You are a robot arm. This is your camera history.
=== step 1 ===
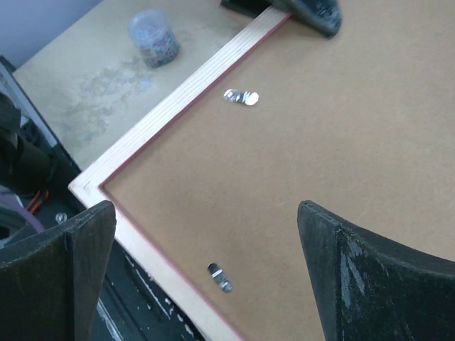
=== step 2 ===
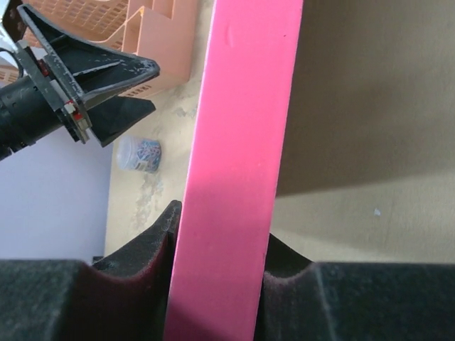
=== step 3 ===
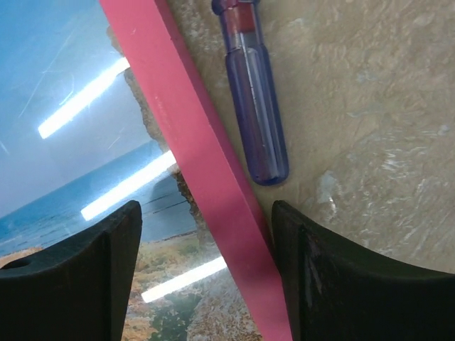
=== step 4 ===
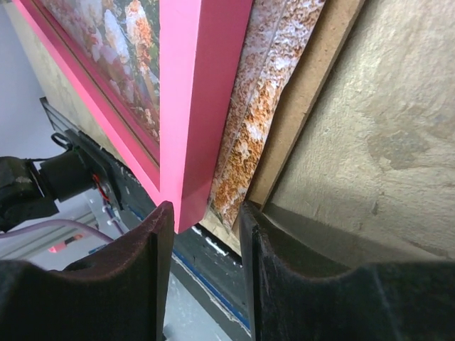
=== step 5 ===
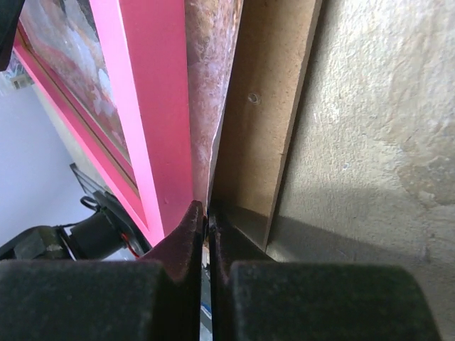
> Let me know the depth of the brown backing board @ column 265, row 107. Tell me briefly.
Close to 92 mm.
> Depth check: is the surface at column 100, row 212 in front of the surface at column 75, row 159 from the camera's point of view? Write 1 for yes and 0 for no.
1
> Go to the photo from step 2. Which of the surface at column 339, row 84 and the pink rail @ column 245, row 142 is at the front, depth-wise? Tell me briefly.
The closer one is the pink rail @ column 245, row 142.
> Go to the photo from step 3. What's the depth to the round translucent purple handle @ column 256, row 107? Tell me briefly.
Roughly 130 mm.
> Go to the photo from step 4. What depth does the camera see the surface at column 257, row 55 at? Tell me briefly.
Estimated at 102 mm.
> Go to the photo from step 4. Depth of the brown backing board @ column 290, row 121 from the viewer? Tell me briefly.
Its depth is about 106 mm.
